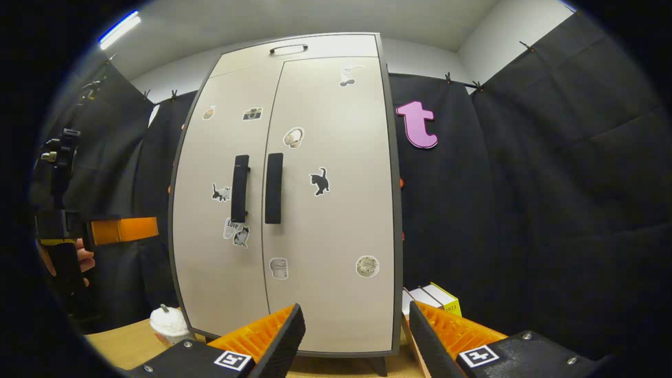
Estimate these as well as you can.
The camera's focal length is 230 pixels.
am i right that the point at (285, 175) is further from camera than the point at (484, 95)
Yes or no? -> No.
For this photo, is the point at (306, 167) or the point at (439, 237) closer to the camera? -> The point at (306, 167).
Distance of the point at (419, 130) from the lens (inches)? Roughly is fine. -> Approx. 38 in.
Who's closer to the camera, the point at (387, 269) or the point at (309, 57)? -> The point at (387, 269).
